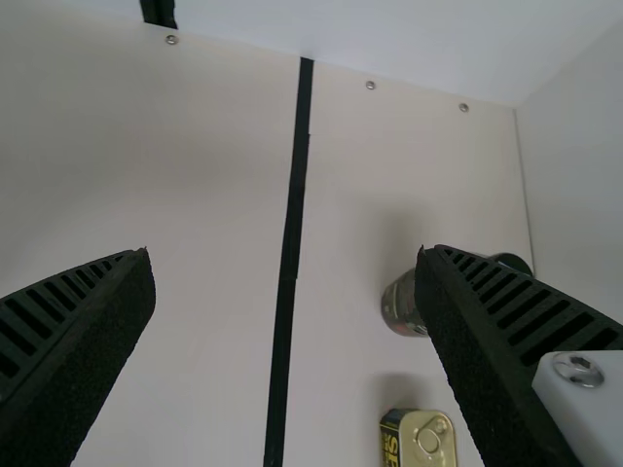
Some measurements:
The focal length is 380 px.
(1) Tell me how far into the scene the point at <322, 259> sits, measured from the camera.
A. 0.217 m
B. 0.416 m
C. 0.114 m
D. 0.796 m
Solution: B. 0.416 m
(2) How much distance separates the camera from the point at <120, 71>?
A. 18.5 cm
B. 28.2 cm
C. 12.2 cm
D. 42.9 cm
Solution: D. 42.9 cm
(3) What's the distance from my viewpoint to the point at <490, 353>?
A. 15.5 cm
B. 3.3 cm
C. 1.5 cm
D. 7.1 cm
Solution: D. 7.1 cm
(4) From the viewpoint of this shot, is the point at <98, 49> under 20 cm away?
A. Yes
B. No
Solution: B. No
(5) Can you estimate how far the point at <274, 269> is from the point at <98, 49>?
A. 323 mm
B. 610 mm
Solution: A. 323 mm
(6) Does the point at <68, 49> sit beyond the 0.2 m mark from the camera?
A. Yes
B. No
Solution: A. Yes
